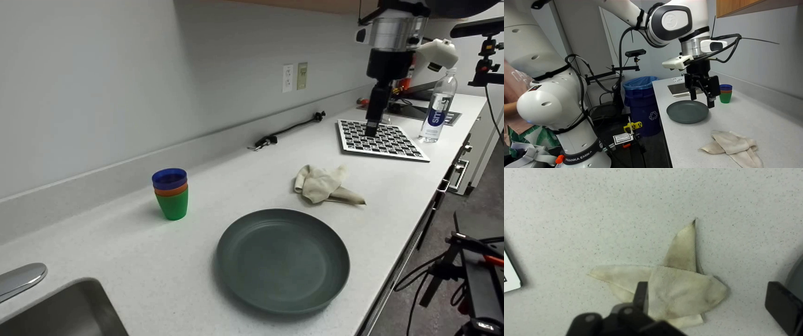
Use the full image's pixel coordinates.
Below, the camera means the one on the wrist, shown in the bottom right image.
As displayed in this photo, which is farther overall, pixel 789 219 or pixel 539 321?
pixel 539 321

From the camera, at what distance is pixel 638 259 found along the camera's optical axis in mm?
390

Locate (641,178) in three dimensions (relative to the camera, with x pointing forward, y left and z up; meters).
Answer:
(0.348, 0.019, 0.115)

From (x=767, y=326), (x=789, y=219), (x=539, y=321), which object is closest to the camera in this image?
(x=789, y=219)

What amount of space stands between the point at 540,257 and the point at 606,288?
0.437ft

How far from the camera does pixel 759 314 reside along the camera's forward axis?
389 mm

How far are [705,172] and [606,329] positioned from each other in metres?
0.29

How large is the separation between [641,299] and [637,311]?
15mm

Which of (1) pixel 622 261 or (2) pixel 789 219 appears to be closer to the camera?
(2) pixel 789 219

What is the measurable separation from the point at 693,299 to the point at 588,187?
0.836 feet

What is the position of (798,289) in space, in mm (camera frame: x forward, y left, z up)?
(351, -241, -63)

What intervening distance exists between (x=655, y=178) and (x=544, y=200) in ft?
0.63

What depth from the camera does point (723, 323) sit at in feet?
1.33

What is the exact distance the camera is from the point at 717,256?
0.37m

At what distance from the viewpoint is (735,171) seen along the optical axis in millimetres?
325

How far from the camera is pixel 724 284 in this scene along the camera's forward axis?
381mm

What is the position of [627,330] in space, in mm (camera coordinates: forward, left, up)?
(106, 12, -38)

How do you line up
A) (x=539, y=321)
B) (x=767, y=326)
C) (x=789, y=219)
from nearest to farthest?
(x=789, y=219) < (x=767, y=326) < (x=539, y=321)

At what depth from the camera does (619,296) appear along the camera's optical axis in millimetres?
402

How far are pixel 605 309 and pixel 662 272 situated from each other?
14.6cm

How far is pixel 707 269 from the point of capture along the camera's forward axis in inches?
14.83

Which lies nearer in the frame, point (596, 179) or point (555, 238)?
point (596, 179)

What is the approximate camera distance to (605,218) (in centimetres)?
37.6
